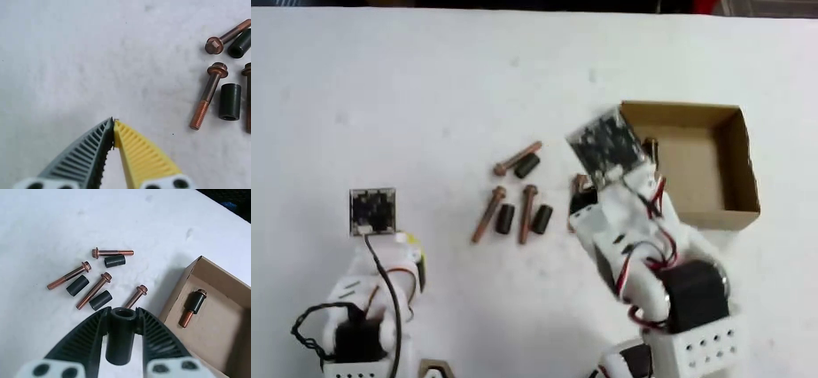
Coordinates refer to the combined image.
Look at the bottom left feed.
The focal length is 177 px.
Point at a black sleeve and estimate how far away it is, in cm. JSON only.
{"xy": [120, 342], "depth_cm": 12.2}
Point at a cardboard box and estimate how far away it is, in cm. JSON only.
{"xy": [177, 294], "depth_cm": 27.2}
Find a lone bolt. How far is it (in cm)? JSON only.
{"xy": [136, 296], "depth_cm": 29.4}
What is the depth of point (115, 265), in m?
0.308
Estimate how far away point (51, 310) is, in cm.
27.1
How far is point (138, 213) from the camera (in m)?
0.365
